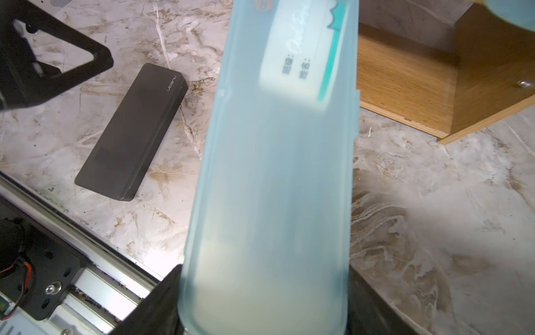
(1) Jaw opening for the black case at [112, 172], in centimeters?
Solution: 7.5 centimeters
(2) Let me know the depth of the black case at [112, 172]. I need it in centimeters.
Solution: 24.9 centimeters
